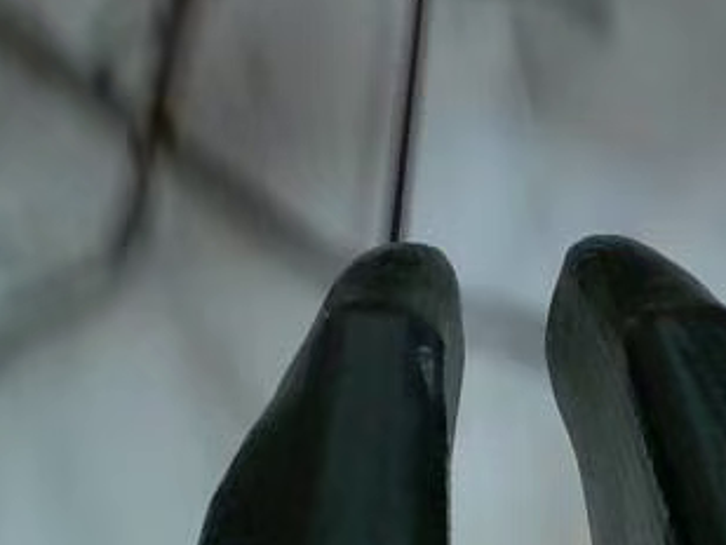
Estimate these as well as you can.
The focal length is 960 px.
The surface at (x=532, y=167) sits 0.981 m from the camera.
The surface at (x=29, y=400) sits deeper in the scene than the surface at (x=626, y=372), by 0.903 m.
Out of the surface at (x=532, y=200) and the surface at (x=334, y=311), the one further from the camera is the surface at (x=532, y=200).
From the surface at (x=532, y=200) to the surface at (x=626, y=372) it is 0.903 m.
